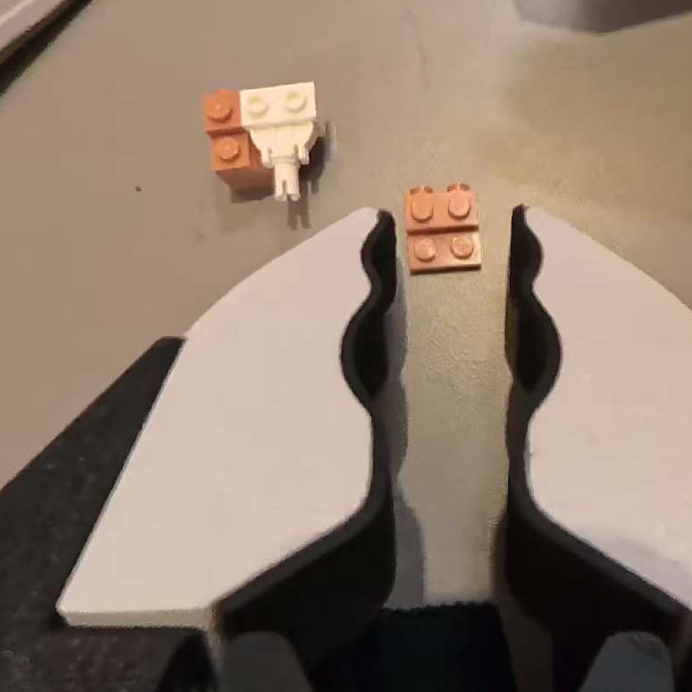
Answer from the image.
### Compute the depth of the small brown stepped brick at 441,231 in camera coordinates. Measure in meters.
0.15

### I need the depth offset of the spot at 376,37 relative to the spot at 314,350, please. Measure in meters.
0.07

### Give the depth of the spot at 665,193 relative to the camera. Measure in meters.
0.15

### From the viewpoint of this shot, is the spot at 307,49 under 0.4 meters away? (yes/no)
yes

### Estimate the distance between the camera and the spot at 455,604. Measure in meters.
0.15

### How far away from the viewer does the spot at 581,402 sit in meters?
0.08

